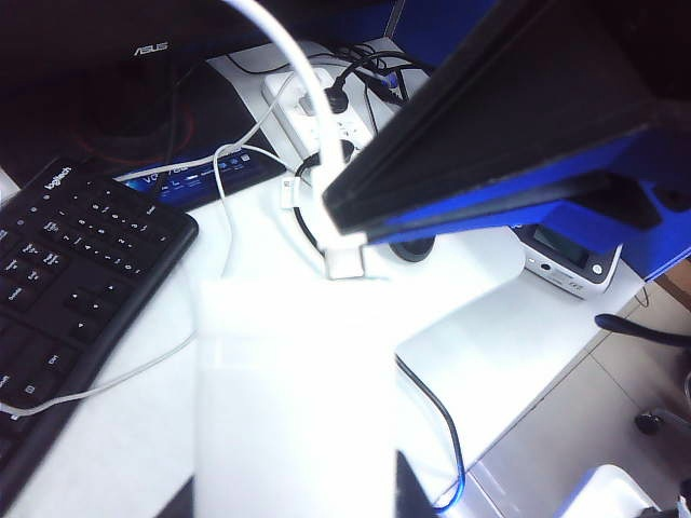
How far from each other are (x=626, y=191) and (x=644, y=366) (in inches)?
67.97

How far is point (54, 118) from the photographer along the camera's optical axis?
499 millimetres

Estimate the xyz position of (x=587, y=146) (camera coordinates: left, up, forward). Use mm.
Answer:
(-44, 21, 93)

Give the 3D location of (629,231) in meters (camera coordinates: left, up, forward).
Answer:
(-0.074, 0.008, 0.132)

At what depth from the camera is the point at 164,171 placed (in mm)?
492

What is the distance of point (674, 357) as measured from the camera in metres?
1.633

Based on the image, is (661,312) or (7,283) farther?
(661,312)

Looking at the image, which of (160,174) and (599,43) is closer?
(599,43)

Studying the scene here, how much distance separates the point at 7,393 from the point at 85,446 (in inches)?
2.74

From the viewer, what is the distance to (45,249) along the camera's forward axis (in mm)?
402

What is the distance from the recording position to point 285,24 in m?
0.497

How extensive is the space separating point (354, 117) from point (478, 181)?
534 millimetres

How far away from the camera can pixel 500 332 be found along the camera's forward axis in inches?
22.16

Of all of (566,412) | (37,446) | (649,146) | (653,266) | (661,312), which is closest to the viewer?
(649,146)

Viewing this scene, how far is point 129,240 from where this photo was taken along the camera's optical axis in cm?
42.6

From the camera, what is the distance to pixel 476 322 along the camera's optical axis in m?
0.561

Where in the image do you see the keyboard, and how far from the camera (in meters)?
(76, 248), 0.409 meters

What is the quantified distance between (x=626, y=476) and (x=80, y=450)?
19.96 inches
